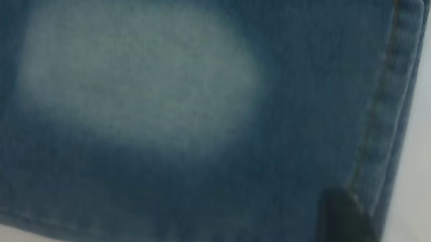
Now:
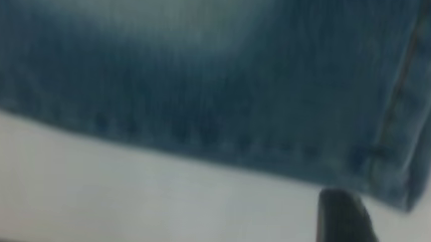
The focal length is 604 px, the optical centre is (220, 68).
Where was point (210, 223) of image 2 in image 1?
out of view
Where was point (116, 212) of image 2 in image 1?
out of view
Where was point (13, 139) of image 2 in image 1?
out of view
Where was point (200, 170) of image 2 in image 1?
out of view
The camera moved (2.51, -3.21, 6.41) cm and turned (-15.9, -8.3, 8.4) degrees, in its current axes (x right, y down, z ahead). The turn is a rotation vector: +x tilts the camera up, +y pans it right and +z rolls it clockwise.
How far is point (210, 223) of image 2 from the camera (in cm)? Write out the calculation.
Same point in image 1: out of view, so can't triangulate
Estimated depth ≈ 33.1 cm
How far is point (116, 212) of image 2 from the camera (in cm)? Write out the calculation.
Same point in image 1: out of view, so can't triangulate
Estimated depth ≈ 36.6 cm
